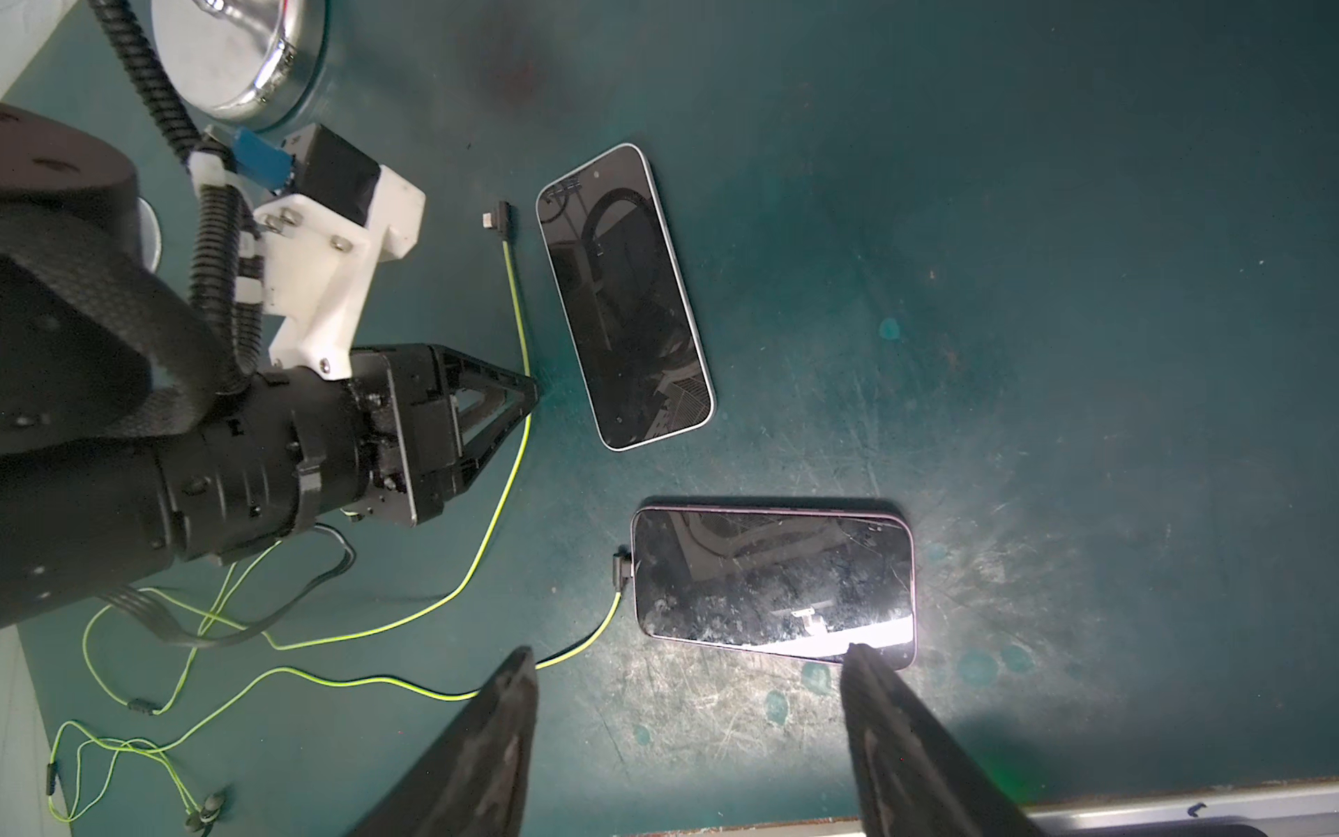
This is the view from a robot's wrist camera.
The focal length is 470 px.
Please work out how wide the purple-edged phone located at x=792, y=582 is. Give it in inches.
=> 3 inches
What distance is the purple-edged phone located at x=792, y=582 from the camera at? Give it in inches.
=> 10 inches
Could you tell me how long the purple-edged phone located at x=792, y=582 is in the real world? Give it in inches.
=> 6 inches
